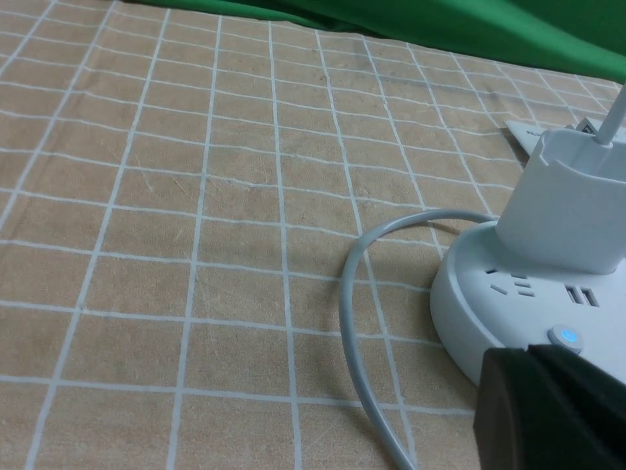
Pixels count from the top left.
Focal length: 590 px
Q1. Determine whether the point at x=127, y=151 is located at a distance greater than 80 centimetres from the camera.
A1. no

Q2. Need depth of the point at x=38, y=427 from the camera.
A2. 22.5 centimetres

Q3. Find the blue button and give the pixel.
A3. x=566, y=335

